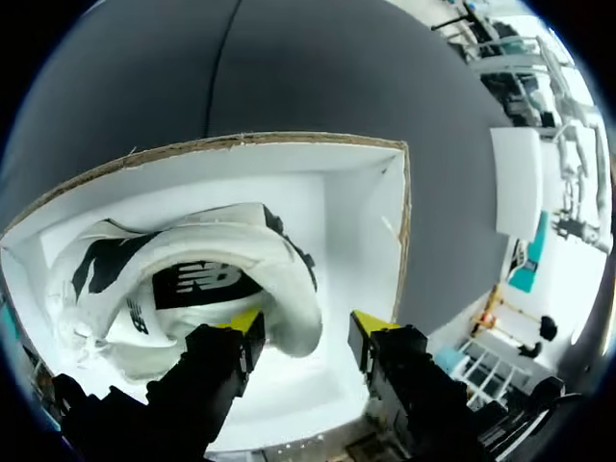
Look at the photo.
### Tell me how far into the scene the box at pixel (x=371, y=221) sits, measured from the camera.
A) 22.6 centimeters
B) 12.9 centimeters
B

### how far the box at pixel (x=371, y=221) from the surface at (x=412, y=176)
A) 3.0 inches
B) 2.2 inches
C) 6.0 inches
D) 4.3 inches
C

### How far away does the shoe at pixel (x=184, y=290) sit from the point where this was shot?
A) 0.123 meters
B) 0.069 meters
A

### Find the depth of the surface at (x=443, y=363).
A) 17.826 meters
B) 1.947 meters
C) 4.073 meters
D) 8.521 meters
B

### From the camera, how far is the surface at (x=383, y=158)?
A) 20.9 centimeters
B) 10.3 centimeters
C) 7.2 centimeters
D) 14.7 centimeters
B

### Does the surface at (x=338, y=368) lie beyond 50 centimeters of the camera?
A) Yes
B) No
B

